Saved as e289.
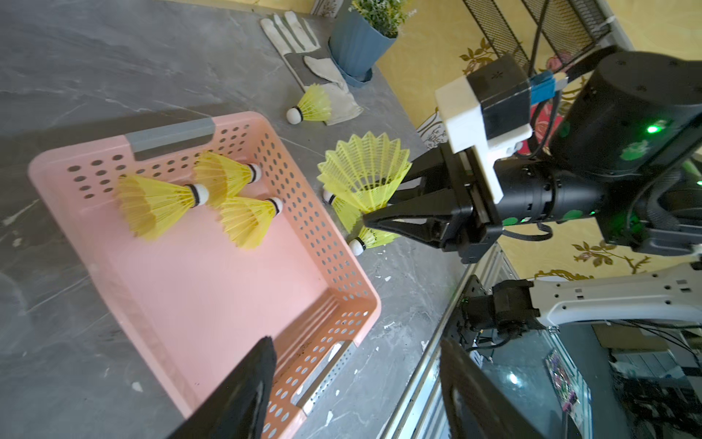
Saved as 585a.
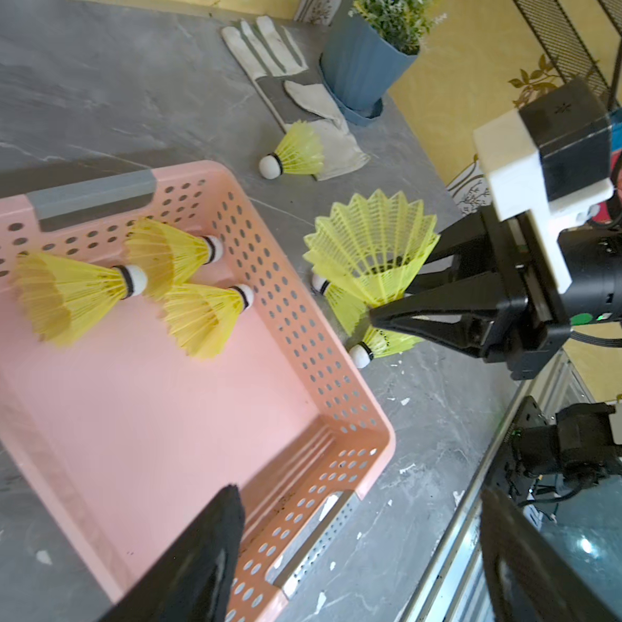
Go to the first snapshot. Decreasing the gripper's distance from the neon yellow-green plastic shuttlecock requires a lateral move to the left.
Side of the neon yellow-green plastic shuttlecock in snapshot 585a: left.
